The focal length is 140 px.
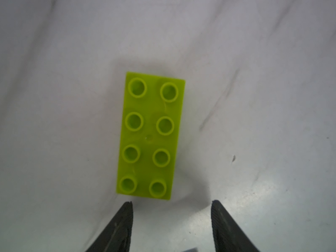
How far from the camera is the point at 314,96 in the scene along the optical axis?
0.300 ft

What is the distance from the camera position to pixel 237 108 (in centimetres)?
9.1

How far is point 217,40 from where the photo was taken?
3.40 inches

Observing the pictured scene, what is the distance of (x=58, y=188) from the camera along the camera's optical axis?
0.094 meters

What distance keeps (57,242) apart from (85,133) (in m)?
0.076

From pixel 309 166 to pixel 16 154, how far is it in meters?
0.196

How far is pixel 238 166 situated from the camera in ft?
0.313

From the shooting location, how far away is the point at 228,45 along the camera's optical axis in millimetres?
87

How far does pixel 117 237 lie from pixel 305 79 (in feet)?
0.463

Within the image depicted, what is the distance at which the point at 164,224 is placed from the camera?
0.098m

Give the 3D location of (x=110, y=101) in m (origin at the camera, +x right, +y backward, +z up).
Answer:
(-0.036, -0.089, 0.014)

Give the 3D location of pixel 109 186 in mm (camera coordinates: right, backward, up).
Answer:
(-39, -95, -38)

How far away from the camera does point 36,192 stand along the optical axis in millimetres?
94

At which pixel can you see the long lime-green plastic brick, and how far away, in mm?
[150,135], 75 mm
